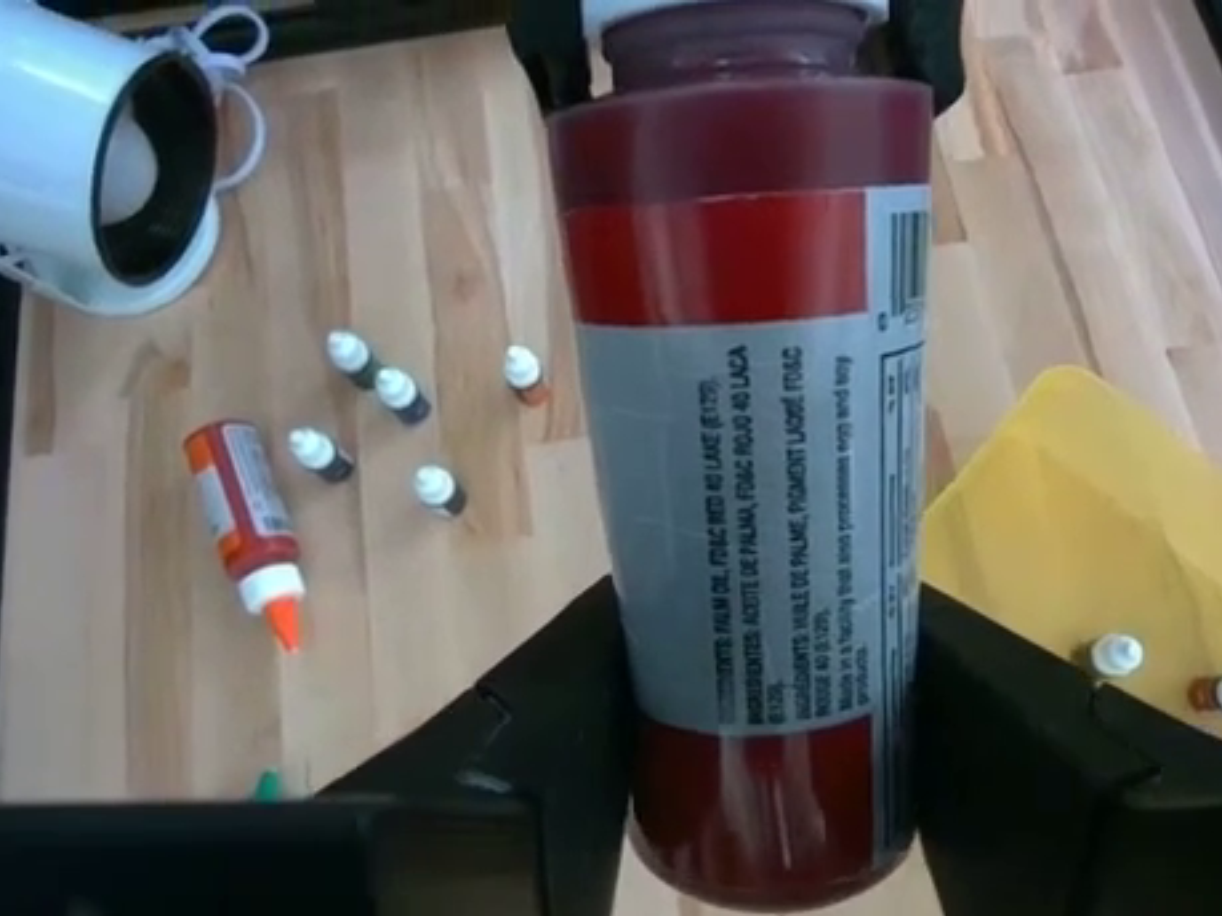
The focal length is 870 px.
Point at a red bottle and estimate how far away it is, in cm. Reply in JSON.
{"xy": [749, 454], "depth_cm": 7.2}
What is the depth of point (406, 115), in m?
0.52
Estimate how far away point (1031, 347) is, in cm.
47.3
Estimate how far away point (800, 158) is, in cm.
6.5
